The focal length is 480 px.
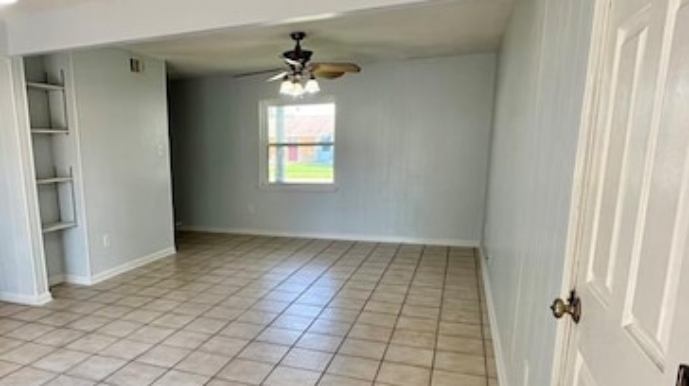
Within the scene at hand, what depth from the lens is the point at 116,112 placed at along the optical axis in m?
4.74

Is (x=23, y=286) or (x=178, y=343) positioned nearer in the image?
(x=178, y=343)

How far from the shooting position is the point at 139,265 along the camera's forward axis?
16.6ft

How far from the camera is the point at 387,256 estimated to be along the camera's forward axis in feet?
19.6

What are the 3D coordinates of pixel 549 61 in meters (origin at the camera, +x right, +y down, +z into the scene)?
(0.75, -0.49, 2.14)

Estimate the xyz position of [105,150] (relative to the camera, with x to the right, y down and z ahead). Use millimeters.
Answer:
(-2463, -448, 4580)

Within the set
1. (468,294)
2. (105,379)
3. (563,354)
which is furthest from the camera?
(468,294)

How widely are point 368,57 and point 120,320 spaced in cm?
428

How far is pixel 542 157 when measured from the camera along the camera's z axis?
2.10 meters

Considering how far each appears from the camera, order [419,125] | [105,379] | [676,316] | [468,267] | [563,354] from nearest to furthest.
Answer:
[676,316] < [563,354] < [105,379] < [468,267] < [419,125]

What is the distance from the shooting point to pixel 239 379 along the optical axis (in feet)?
8.74

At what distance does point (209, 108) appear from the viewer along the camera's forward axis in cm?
717

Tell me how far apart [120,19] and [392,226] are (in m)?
4.54

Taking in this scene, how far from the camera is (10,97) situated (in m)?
3.51

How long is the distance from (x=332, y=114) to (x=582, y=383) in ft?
19.3

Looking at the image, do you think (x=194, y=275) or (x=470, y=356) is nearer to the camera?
(x=470, y=356)

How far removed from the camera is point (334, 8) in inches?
115

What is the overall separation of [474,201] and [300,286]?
9.59 feet

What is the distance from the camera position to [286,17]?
118 inches

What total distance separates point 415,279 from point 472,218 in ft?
6.21

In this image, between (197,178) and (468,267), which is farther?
(197,178)

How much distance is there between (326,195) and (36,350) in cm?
464

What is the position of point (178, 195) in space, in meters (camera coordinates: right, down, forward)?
(-2.74, 0.04, 7.50)
